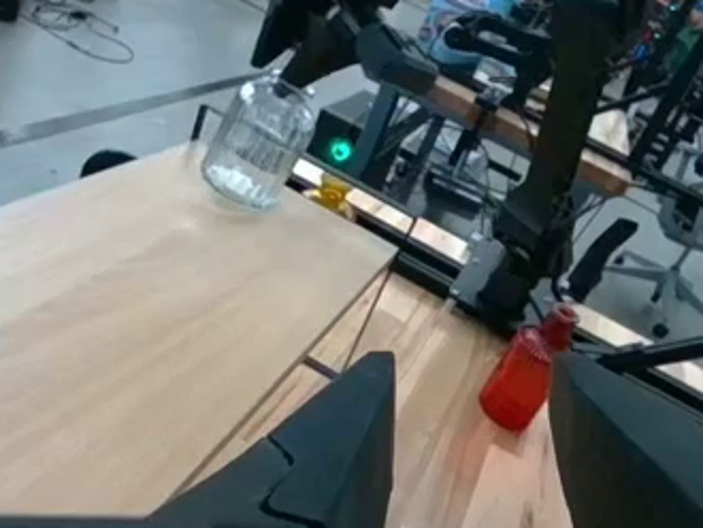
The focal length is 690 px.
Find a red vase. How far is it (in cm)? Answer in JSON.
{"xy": [512, 397], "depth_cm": 66.4}
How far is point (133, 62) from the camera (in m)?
3.21
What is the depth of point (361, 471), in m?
0.07
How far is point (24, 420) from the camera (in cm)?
29.1
